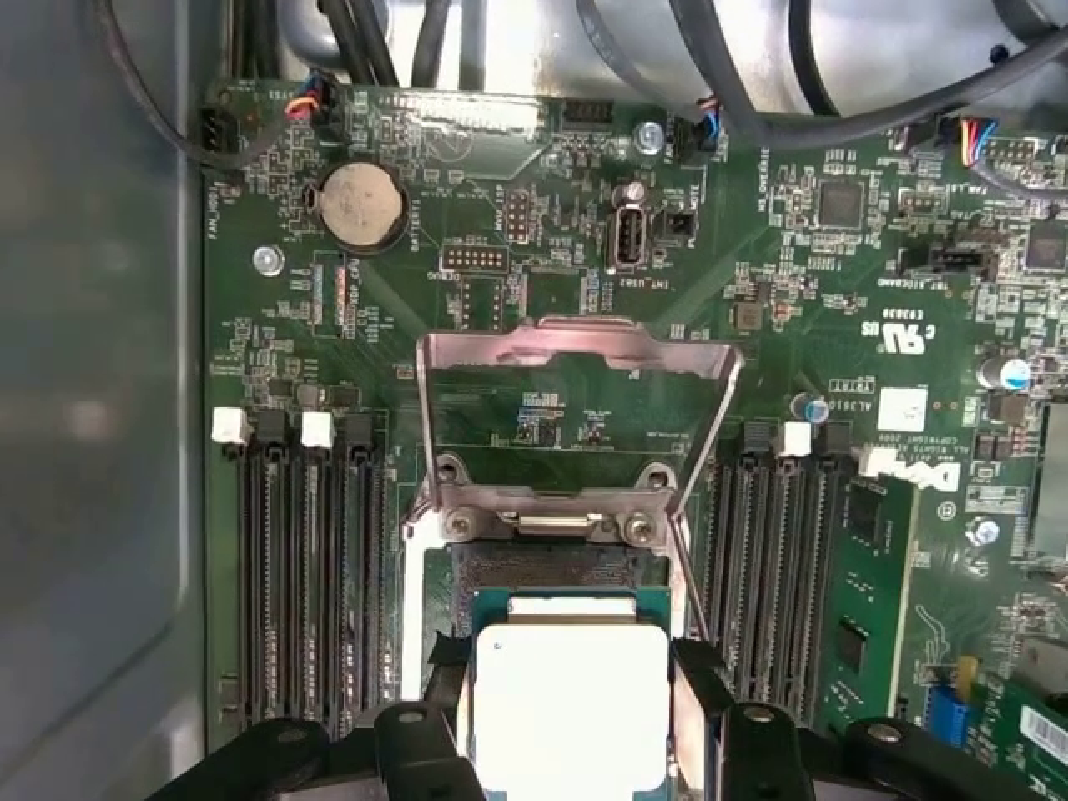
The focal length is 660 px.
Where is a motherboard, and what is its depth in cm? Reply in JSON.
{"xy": [885, 292], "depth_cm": 17.7}
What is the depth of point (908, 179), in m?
0.17
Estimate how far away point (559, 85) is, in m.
0.18
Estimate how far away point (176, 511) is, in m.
0.17
